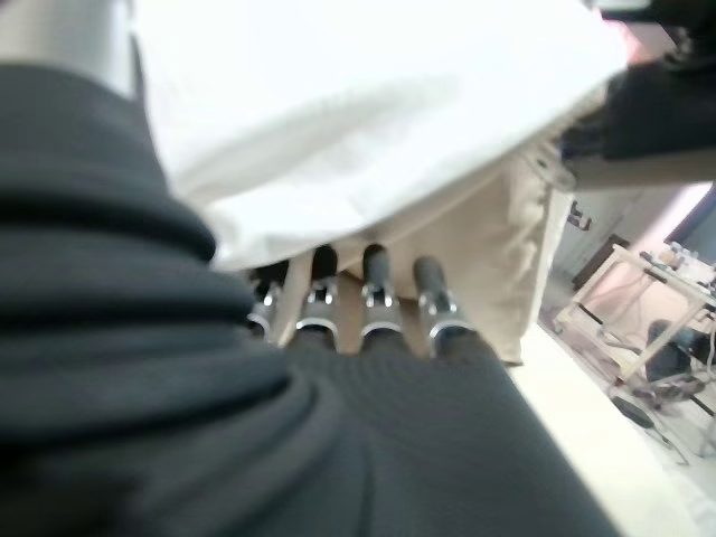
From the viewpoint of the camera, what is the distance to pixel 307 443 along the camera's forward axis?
0.053 meters

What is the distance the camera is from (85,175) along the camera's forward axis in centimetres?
5.7

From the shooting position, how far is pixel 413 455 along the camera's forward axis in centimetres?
5.4

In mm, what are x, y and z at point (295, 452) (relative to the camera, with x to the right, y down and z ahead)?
(-6, 29, 52)

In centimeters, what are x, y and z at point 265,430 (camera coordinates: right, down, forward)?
(-1.1, 2.6, 5.4)

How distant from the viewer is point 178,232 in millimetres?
66

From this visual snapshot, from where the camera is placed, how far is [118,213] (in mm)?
58

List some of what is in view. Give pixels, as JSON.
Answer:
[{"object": "pillow", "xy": [369, 124]}]

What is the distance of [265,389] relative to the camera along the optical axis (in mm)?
61

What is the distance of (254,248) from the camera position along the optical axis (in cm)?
11.0

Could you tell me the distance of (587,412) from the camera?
0.635 m
